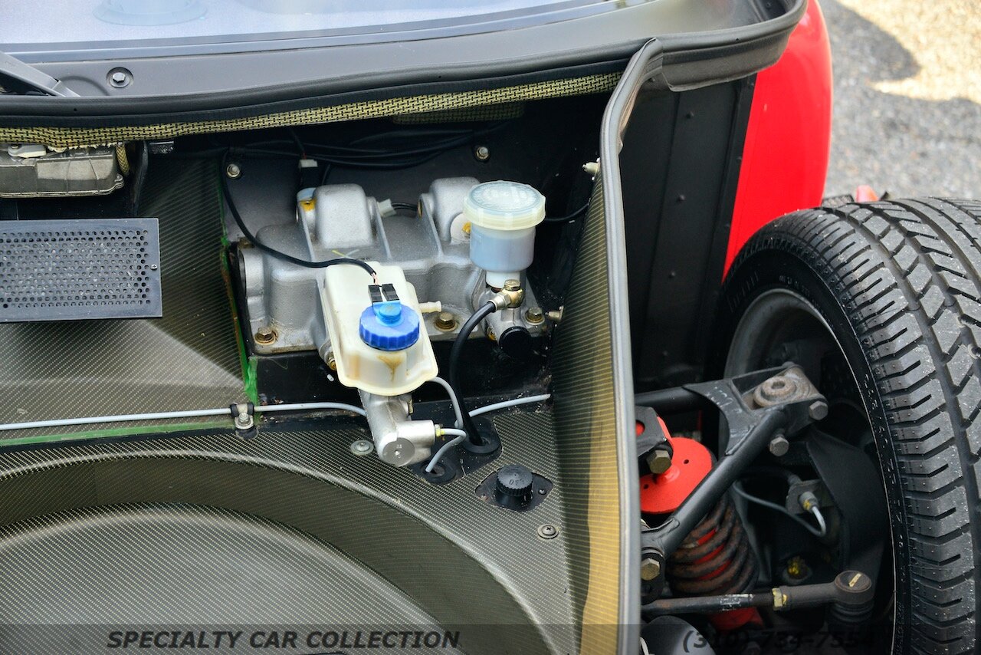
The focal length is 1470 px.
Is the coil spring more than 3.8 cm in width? Yes.
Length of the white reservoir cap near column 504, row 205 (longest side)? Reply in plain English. Roughly 6 cm at its longest.
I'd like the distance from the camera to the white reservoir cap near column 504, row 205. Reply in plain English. It's roughly 116 cm from the lens.
